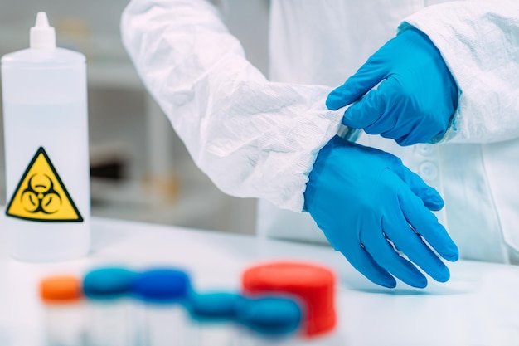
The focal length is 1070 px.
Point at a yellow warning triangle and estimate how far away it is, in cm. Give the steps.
Location: (42, 194)
Edges: (27, 166), (57, 221)
Size in pixels = √((57 − 27)² + (221 − 166)²) = 63 px
Actual size ≈ 5.9 cm
Distance = focal length × actual size / size in pixels = 1070 × 5.9 / 63 = 100.2 cm
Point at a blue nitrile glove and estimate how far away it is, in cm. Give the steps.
Location: (377, 214)
Edges: (319, 154), (445, 280)
Size in pixels = √((445 − 319)² + (280 − 154)²) = 178 px
Actual size ≈ 15.4 cm
Distance = focal length × actual size / size in pixels = 1070 × 15.4 / 178 = 92.6 cm
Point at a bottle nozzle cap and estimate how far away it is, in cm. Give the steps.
Location: (42, 33)
Edges: (41, 12), (44, 48)
Size in pixels = √((44 − 41)² + (48 − 12)²) = 36 px
Actual size ≈ 3.4 cm
Distance = focal length × actual size / size in pixels = 1070 × 3.4 / 36 = 101.1 cm
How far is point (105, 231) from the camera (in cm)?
113.9
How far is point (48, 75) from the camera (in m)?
0.994
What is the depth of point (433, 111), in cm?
92.6
